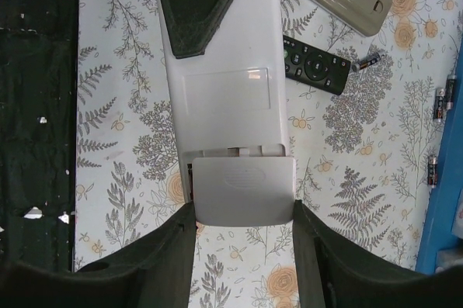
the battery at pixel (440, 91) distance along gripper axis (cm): 24.0
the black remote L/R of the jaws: right
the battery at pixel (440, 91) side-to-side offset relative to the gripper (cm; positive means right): 24.1
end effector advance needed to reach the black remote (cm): 20.9
